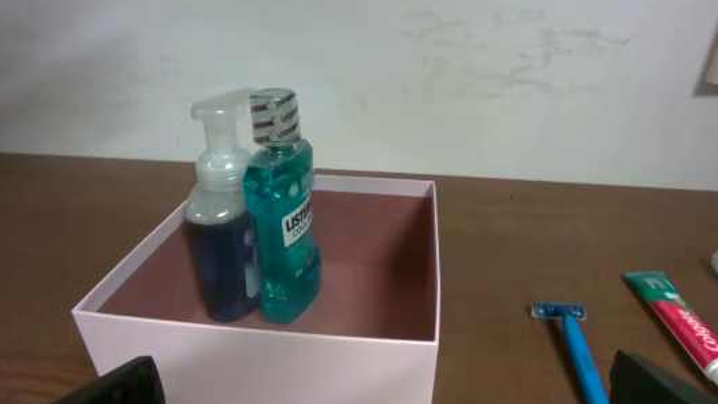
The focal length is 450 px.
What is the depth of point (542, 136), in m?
0.589
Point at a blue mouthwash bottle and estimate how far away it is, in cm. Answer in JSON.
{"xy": [279, 175], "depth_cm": 30.1}
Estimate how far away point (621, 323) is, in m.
0.363
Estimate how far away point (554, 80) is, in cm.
55.3
